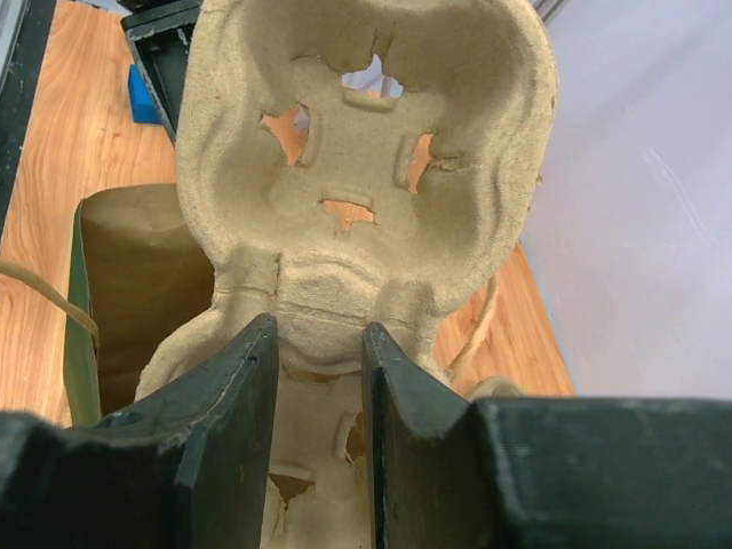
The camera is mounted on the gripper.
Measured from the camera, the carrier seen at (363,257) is 14.9 cm away.
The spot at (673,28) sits 64.5 cm from the camera.
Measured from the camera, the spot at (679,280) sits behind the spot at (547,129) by 46.8 cm.
